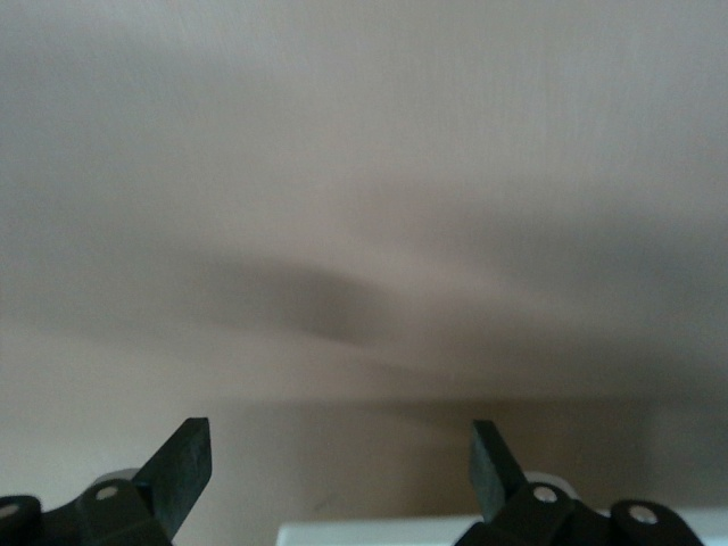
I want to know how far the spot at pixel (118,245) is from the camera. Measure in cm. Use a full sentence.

The spot at pixel (118,245) lies at roughly 21.5 cm from the camera.

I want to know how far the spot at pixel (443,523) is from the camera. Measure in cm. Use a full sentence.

The spot at pixel (443,523) lies at roughly 26.7 cm from the camera.

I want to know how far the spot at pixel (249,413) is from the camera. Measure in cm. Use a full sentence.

The spot at pixel (249,413) lies at roughly 25.2 cm from the camera.

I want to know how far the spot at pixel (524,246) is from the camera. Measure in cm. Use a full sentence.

The spot at pixel (524,246) lies at roughly 21.1 cm from the camera.

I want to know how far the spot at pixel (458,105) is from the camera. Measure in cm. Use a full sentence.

The spot at pixel (458,105) lies at roughly 18.7 cm from the camera.

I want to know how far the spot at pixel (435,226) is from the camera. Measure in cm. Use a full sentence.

The spot at pixel (435,226) lies at roughly 20.8 cm from the camera.

